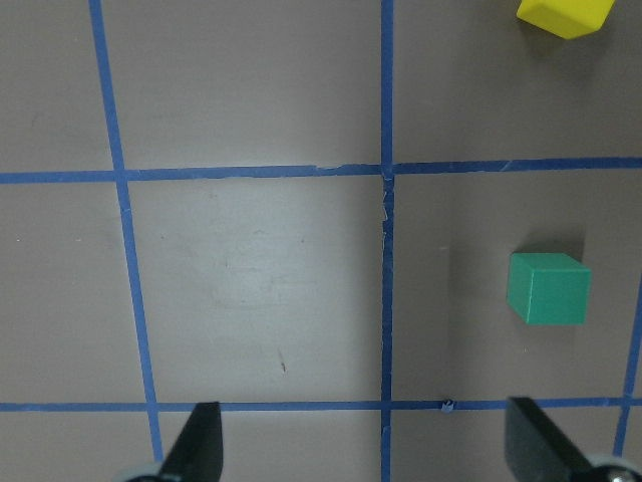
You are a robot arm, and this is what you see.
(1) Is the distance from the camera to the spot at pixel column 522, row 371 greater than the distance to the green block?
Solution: Yes.
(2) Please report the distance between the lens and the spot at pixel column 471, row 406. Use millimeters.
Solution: 472
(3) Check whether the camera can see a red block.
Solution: No.
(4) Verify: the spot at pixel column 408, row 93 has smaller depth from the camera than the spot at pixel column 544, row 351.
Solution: Yes.
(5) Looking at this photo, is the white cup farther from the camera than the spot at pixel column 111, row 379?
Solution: Not found.
